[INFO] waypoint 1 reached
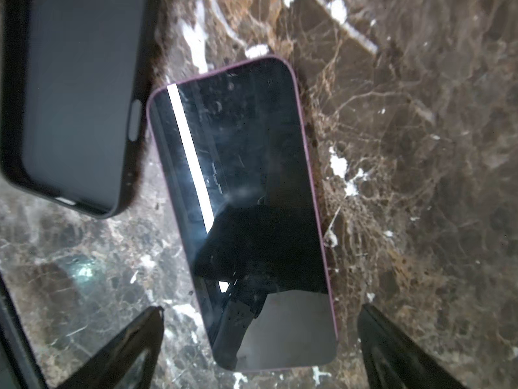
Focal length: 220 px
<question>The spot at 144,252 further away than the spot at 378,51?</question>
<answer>yes</answer>
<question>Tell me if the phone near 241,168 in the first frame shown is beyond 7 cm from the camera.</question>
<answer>yes</answer>
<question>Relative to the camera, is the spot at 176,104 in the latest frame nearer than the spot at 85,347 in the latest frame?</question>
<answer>yes</answer>
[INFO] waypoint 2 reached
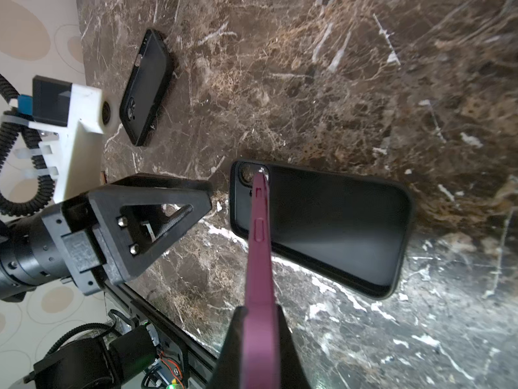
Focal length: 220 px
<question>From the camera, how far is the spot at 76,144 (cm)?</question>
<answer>Depth: 16.5 cm.</answer>
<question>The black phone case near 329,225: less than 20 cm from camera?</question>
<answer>yes</answer>
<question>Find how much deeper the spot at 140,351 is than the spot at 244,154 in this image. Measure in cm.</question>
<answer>13.6 cm.</answer>
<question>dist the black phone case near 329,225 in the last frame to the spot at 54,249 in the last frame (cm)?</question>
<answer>Roughly 20.9 cm.</answer>
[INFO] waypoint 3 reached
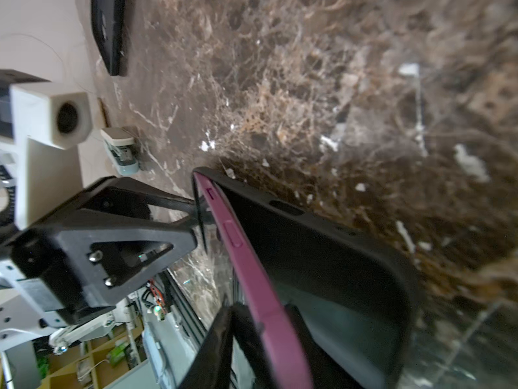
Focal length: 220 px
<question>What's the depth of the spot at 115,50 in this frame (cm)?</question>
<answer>Close to 26.6 cm.</answer>
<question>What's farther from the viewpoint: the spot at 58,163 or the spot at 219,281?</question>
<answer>My answer is the spot at 219,281.</answer>
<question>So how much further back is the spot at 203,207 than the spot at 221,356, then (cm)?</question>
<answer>The spot at 203,207 is 10.7 cm farther back.</answer>
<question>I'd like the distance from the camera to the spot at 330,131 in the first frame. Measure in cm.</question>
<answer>10.4 cm or so.</answer>
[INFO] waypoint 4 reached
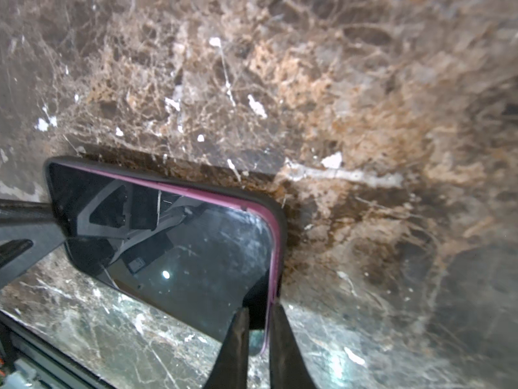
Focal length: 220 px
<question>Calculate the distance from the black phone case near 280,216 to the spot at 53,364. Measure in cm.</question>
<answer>Best guess: 31.9 cm.</answer>
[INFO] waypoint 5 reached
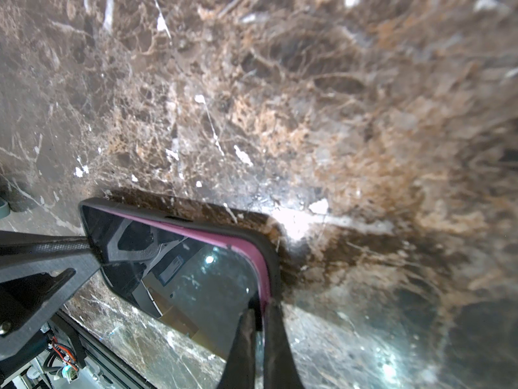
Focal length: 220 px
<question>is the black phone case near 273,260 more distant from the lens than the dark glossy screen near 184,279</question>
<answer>no</answer>
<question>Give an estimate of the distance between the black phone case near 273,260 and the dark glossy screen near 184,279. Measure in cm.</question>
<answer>5.5 cm or so.</answer>
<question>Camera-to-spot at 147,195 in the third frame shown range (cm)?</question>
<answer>I'd estimate 17.8 cm.</answer>
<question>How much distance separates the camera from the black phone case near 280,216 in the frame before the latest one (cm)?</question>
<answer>9.0 cm.</answer>
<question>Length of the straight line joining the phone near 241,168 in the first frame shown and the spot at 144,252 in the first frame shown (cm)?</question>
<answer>roughly 7.6 cm</answer>
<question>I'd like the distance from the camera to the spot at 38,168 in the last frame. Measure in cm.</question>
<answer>It's about 19.8 cm away.</answer>
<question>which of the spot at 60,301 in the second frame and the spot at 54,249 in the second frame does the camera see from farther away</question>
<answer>The spot at 60,301 in the second frame.</answer>
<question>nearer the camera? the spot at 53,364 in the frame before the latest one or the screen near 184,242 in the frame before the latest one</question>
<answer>The screen near 184,242 in the frame before the latest one is nearer.</answer>
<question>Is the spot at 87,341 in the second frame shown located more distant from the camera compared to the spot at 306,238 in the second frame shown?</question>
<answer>yes</answer>
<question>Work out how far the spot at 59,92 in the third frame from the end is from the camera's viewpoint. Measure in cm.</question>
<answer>Somewhere near 12.5 cm.</answer>
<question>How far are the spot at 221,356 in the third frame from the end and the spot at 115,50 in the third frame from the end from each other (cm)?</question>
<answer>About 33.3 cm.</answer>
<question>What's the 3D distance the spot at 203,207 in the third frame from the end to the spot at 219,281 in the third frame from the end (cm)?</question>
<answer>approx 6.9 cm</answer>
